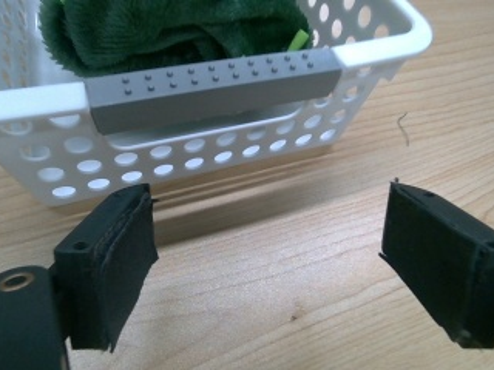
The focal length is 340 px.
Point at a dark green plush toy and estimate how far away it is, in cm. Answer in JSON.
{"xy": [108, 36], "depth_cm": 12.4}
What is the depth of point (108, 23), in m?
0.121
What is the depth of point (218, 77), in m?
0.099
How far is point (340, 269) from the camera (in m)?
0.149
